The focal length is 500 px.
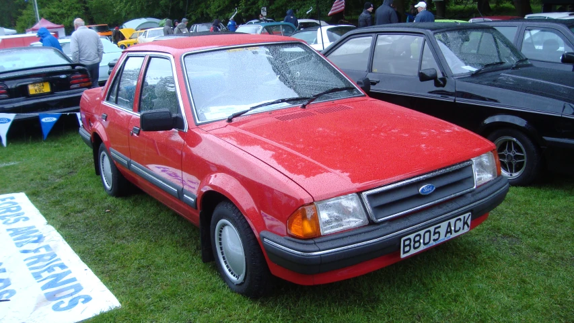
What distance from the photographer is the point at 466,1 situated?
1120 inches

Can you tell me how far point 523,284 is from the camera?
312cm

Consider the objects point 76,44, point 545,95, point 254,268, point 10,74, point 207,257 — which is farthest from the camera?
point 76,44

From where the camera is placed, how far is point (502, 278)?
321 cm

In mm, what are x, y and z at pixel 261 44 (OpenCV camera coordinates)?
(-209, -953, 4043)

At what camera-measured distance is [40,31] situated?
35.6 ft

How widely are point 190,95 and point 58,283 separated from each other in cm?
163

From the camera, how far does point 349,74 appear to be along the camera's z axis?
6031 mm

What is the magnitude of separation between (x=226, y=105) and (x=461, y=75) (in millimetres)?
2782

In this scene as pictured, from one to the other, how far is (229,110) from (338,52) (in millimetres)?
3255

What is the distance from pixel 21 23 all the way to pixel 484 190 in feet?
196

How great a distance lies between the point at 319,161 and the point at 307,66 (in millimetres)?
1521

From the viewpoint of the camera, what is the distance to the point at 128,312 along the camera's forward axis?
3092 mm

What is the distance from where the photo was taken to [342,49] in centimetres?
638

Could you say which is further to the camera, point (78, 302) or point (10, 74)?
point (10, 74)

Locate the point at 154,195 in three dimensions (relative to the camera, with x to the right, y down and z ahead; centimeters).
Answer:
(-111, 28, 414)

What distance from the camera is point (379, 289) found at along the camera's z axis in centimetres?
316

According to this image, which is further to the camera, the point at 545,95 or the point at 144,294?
the point at 545,95

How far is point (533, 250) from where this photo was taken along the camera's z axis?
3555mm

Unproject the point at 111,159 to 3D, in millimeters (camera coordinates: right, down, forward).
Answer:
(-1722, -23, 4859)

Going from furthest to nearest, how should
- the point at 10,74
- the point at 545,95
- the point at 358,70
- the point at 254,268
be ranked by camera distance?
the point at 10,74
the point at 358,70
the point at 545,95
the point at 254,268

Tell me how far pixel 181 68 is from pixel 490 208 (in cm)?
234

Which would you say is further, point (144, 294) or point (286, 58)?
point (286, 58)
